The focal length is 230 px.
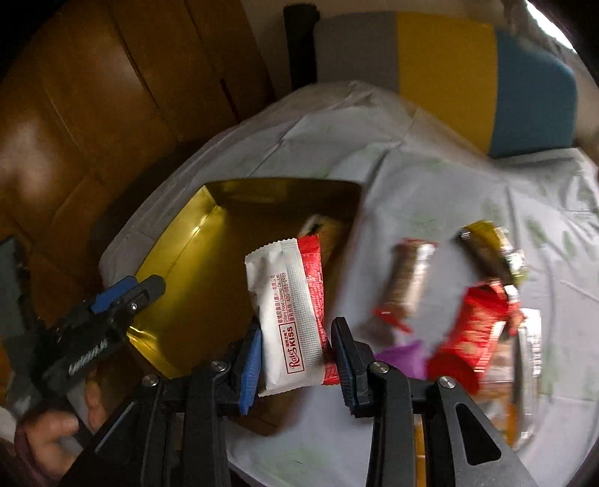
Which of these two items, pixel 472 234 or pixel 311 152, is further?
pixel 311 152

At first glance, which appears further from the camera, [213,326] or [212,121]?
[212,121]

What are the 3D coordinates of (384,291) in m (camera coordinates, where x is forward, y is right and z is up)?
(0.230, 0.091, -0.031)

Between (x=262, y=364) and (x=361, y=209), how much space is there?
183 mm

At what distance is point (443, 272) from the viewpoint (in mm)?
225

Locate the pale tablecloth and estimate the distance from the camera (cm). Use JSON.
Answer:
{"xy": [431, 195], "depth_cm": 28.8}

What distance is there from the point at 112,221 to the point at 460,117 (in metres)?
1.275

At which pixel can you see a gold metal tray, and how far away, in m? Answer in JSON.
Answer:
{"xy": [187, 270], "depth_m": 0.319}

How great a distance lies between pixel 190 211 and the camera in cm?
34.8

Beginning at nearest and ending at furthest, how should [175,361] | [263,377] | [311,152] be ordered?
[263,377] < [175,361] < [311,152]

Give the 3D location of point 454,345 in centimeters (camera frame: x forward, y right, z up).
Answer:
(16.0, 14.0, -7.5)

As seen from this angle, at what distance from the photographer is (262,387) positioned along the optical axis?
0.100 m

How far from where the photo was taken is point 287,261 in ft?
0.400

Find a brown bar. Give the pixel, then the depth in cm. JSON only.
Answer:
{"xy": [408, 281], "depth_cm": 20.8}

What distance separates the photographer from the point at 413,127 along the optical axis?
24.07 inches

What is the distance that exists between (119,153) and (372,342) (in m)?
1.050

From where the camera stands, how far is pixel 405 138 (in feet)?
1.614

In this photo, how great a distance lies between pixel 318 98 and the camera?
2.156 feet

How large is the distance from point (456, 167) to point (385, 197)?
0.570ft

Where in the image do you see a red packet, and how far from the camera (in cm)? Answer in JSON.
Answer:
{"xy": [472, 330], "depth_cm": 16.3}

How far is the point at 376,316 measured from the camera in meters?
0.218
